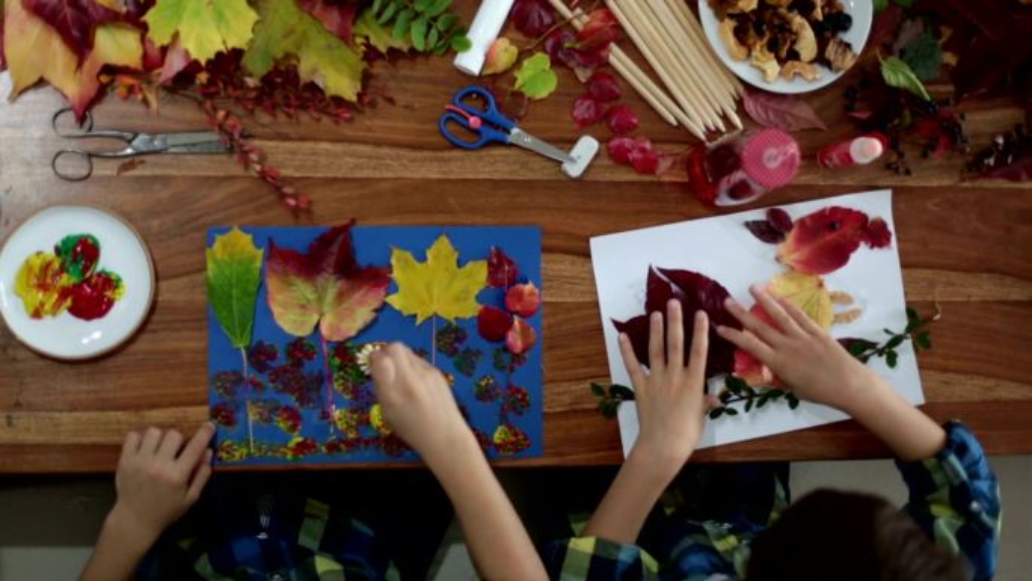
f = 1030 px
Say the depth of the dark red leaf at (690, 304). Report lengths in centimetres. around 96.9 centimeters
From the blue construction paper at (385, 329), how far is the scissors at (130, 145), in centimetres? around 28.6 centimeters
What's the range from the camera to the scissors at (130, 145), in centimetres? around 94.1 centimeters
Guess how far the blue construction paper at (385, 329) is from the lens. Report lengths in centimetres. around 94.7 centimeters
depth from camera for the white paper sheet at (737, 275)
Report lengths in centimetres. around 97.6 centimeters
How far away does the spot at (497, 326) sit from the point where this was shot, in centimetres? around 94.6 centimeters
